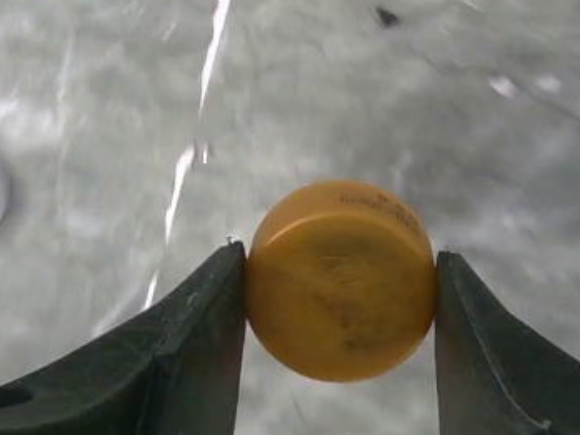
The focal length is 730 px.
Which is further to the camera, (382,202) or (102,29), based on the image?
(102,29)

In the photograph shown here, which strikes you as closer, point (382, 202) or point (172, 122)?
point (382, 202)

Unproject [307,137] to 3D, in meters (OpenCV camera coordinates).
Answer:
(0.005, -0.020, 0.183)

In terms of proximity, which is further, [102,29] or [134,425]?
[102,29]

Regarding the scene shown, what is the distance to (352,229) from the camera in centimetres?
13.0

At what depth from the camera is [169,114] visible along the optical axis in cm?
18.9

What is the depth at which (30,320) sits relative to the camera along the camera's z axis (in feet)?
0.744

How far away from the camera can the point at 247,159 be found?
18.9 cm

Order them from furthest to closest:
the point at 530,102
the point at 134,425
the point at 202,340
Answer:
the point at 530,102 → the point at 202,340 → the point at 134,425

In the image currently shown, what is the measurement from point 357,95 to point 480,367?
102 millimetres

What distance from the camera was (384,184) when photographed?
18.3 cm

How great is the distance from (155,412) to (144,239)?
128mm

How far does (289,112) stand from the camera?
7.13 inches

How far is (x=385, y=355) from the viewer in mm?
139

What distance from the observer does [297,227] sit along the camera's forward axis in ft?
0.431

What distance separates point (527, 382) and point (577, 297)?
117 millimetres

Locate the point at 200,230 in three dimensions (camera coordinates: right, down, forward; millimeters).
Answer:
(-24, 3, 201)

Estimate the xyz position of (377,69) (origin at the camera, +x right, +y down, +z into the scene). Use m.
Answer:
(0.021, -0.036, 0.171)

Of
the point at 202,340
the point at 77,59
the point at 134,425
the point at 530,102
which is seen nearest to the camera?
the point at 134,425

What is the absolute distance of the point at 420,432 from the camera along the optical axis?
8.40 inches

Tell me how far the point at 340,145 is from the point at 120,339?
0.096 m

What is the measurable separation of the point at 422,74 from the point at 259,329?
0.073 metres
